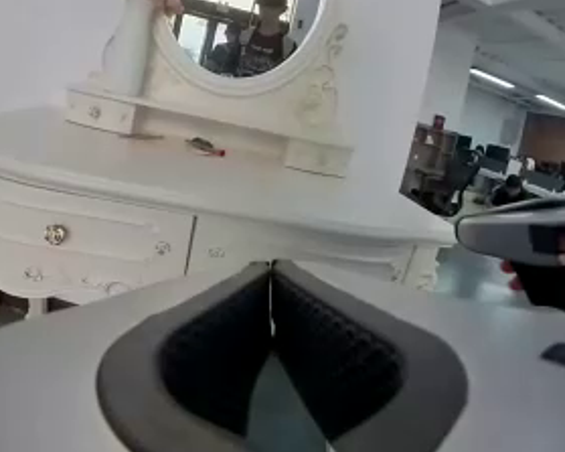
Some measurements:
How far does the table near <158, 179> lie from the point of view of this shot?
17.9 in
How far does the spot at <142, 108> lie from the point of view of this shot?
25.2 in
How far does the spot at <523, 209> lie from the point of view of this shot?
7.3 in
